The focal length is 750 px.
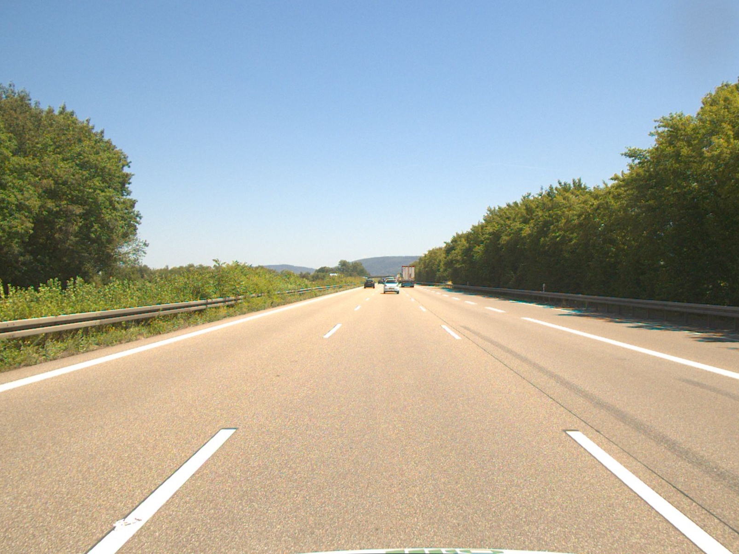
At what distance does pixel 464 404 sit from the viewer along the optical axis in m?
9.13

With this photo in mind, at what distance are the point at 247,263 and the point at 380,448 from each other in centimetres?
3567

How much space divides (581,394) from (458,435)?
3.35 m

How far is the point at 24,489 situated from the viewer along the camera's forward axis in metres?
5.47

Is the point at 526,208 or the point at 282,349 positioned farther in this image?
the point at 526,208

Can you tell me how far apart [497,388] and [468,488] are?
5.13 metres

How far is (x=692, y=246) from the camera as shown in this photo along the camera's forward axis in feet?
109

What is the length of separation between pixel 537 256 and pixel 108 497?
2340 inches

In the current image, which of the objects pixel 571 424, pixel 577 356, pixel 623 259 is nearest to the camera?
pixel 571 424

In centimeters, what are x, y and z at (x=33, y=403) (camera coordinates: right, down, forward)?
(-403, 145, 915)

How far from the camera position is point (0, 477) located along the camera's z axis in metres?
5.76

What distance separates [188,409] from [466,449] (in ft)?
11.8

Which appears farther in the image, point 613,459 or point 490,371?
point 490,371

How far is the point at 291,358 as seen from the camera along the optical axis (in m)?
14.3

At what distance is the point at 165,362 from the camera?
1364 centimetres

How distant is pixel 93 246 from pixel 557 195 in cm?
4857

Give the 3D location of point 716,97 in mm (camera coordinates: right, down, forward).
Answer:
(13526, -6678, 28421)

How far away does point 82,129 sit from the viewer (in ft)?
232

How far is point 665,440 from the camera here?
6990mm

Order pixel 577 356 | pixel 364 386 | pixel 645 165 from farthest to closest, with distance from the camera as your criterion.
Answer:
pixel 645 165
pixel 577 356
pixel 364 386

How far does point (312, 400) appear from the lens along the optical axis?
9338 mm

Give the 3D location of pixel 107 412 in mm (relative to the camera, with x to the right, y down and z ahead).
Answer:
(-2971, 1463, 8643)

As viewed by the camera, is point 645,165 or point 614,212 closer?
point 645,165
